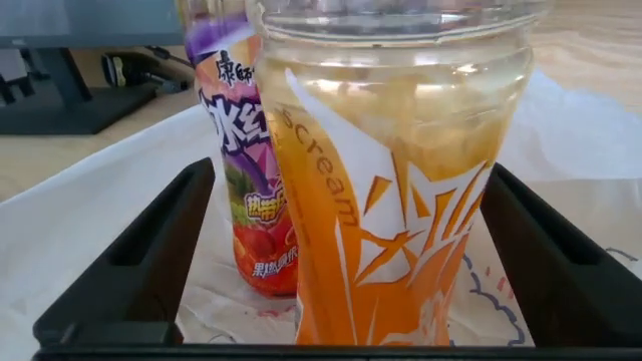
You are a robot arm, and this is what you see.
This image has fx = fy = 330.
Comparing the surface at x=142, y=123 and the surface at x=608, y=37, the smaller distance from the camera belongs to the surface at x=608, y=37.
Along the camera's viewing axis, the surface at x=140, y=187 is 20 cm out.
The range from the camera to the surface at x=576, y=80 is 39 cm.
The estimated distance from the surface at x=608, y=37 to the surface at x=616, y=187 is 30 cm.
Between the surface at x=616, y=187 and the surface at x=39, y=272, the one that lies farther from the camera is the surface at x=39, y=272.
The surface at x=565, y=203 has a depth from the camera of 18 cm.
